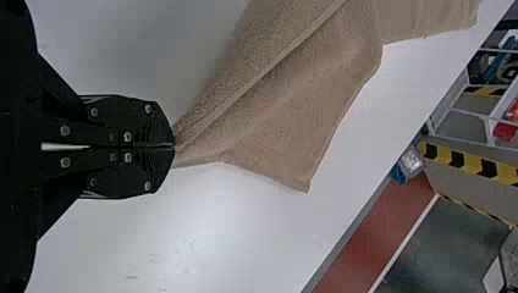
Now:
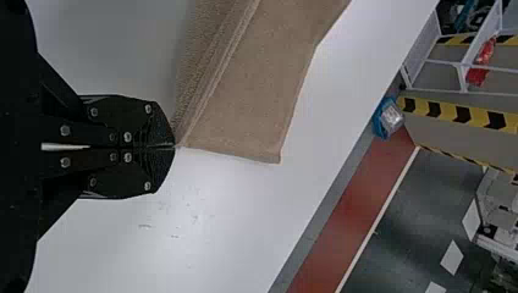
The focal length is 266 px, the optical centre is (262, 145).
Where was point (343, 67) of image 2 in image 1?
[361, 127]
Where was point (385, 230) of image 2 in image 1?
[396, 278]
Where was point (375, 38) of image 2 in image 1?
[397, 100]
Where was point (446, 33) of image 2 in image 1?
[474, 83]
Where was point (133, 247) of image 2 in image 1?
out of view
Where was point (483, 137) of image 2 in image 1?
[510, 195]
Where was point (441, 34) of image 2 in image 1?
[469, 83]
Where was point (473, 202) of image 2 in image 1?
[496, 259]
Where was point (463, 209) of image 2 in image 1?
[485, 266]
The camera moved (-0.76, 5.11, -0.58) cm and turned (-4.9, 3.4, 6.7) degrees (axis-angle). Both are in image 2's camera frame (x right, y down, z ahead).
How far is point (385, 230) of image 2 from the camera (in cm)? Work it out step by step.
In image 1: (396, 278)
Lens distortion: small
Corrected for the turn = (396, 278) rotated by (4.9, -3.4, -6.7) degrees = (385, 233)
Shift in y = 233 − 230 = 3 px, too small to triangulate
Estimated depth ≈ 300.8 cm
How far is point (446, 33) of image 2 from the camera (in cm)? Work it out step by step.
In image 1: (474, 83)
Lens distortion: small
Corrected for the turn = (474, 83) rotated by (4.9, -3.4, -6.7) degrees = (445, 39)
Shift in y = 39 − 33 = 6 px, too small to triangulate
Estimated depth ≈ 225.8 cm
